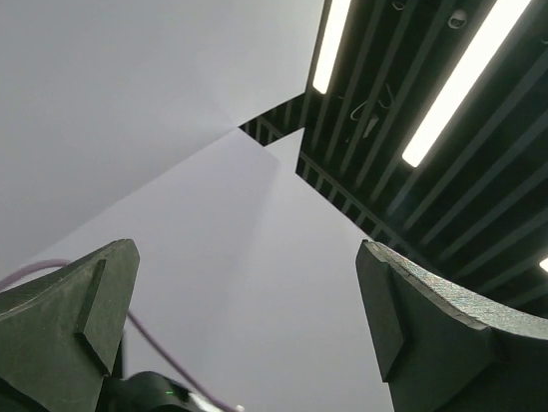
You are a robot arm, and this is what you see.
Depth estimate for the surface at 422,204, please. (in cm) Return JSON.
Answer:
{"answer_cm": 296.4}
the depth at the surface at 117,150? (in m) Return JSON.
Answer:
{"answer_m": 0.915}
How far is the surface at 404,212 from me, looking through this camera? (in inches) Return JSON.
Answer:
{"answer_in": 125.2}
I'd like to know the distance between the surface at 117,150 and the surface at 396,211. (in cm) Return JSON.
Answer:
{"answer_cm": 267.4}
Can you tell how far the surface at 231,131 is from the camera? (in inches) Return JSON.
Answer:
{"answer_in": 47.1}
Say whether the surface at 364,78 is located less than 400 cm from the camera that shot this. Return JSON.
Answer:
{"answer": true}
